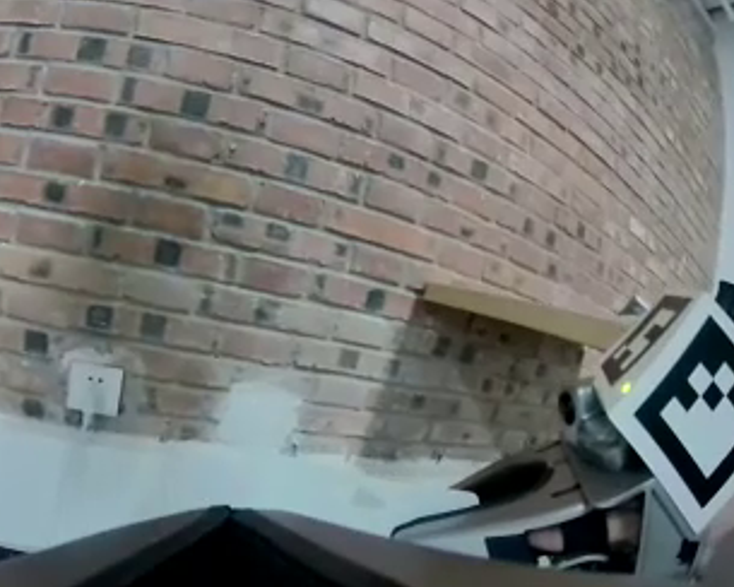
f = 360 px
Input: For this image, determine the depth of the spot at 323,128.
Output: 588 millimeters
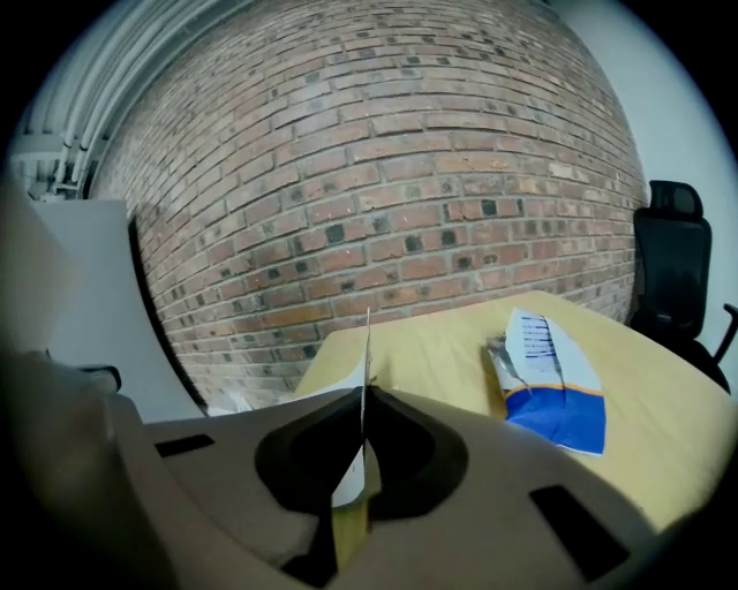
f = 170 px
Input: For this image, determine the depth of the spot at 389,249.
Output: 393 millimeters
